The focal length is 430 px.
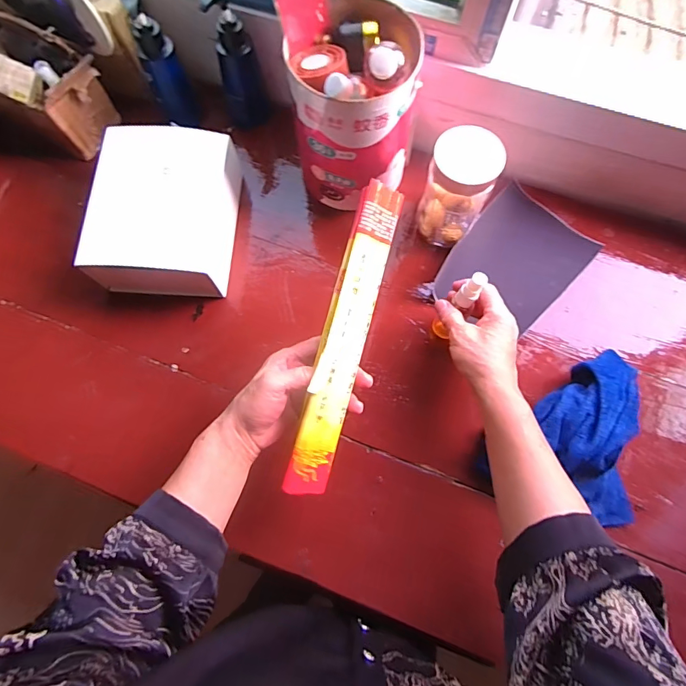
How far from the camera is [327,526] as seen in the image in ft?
1.54

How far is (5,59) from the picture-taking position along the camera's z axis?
52.5 centimetres

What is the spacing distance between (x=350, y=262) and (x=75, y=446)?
37.9 centimetres

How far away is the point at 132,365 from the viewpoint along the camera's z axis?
0.52 m

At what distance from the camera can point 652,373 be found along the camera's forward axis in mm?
516

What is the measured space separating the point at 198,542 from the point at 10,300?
413 millimetres

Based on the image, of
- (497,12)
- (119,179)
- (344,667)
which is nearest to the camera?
(344,667)

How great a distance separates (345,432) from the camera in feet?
1.61

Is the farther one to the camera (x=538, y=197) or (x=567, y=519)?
(x=538, y=197)

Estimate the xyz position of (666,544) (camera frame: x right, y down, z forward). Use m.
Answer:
(0.347, 0.216, 0.464)

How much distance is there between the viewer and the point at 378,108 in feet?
1.38

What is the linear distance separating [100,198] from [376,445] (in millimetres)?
422

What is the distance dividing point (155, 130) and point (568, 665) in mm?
627

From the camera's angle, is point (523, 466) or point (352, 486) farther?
point (352, 486)

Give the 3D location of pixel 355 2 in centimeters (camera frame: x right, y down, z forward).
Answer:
(1.3, -34.8, 44.3)

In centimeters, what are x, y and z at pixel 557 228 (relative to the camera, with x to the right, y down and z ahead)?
(27.9, -14.8, 56.2)

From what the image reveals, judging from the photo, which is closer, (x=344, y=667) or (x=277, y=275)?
(x=344, y=667)

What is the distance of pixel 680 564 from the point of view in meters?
0.46

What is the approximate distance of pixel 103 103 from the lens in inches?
22.82

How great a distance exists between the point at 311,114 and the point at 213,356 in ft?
0.96

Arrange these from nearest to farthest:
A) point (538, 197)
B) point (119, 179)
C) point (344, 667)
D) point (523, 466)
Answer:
point (344, 667) < point (523, 466) < point (119, 179) < point (538, 197)

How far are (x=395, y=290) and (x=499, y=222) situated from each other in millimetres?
157

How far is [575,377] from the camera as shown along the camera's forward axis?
1.602 ft
